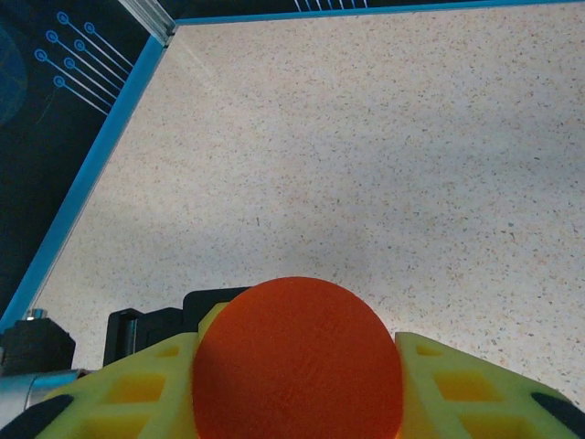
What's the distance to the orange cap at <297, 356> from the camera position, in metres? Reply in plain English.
The depth is 0.077 m.

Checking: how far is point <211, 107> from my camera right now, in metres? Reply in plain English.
It's 0.547 m away.

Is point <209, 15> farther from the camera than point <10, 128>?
yes

